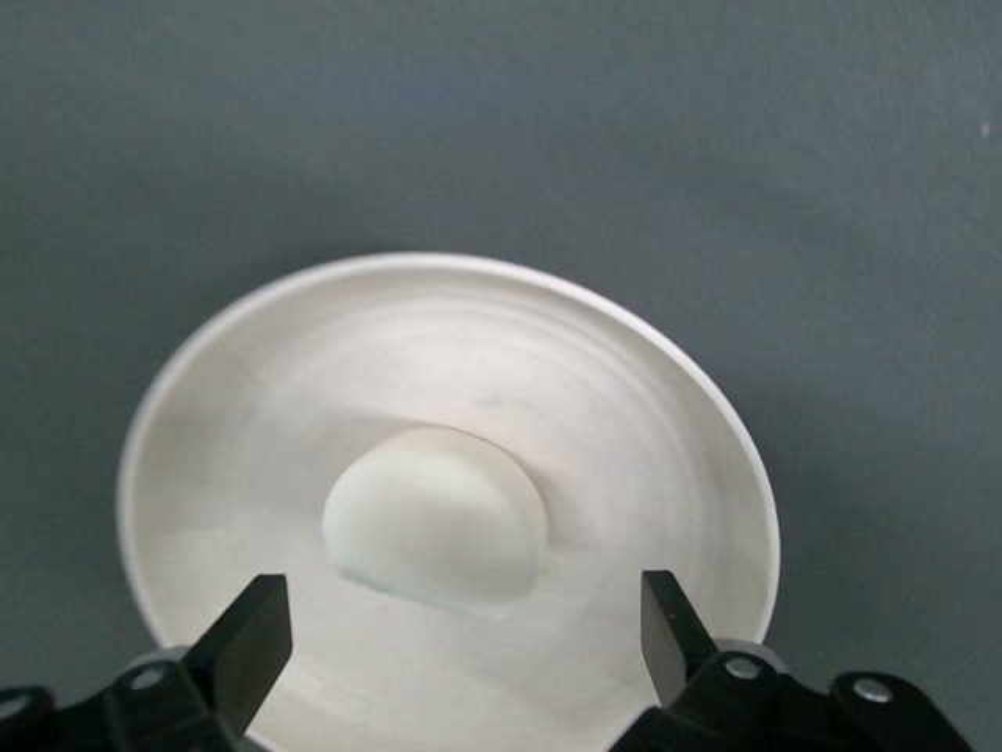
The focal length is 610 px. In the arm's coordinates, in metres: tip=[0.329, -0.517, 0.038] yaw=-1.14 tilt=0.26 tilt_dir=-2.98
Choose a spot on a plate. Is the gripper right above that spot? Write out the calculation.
Plate: pixel (658, 408)
Going straight down, the gripper lands at: (478, 554)
Gap right in the image ~ 0.054 m
Gap up in the image ~ 0.046 m
Image right, in the arm's axes = (cos(yaw), sin(yaw)) = (cos(-1.14), sin(-1.14)) = (0.418, -0.909)
Image up, in the arm's axes = (-sin(yaw), cos(yaw)) = (0.909, 0.418)
Move = gap right * image right + gap up * image up = 0.054 * (0.418, -0.909) + 0.046 * (0.909, 0.418) = (0.064, -0.030) m
Goal = tip + move = (0.329, -0.517) + (0.064, -0.030) = (0.393, -0.547) m
Distance to move = sqrt(0.064**2 + (-0.030)**2) = 0.071 m
Lined up (within 0.02 m)? 0.071 >= 0.02, so no
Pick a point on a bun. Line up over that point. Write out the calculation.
Bun: pixel (436, 522)
Going straight down, the gripper lands at: (478, 554)
Gap right in the image ~ -0.013 m
Gap up in the image ~ 0.010 m
Image right, in the arm's axes = (cos(yaw), sin(yaw)) = (cos(-1.14), sin(-1.14)) = (0.418, -0.909)
Image up, in the arm's axes = (-sin(yaw), cos(yaw)) = (0.909, 0.418)
Move = gap right * image right + gap up * image up = -0.013 * (0.418, -0.909) + 0.010 * (0.909, 0.418) = (0.004, 0.016) m
Goal = tip + move = (0.329, -0.517) + (0.004, 0.016) = (0.333, -0.501) m
Distance to move = sqrt(0.004**2 + 0.016**2) = 0.016 m
Lined up before moving (within 0.02 m)? 0.016 < 0.02, so yes
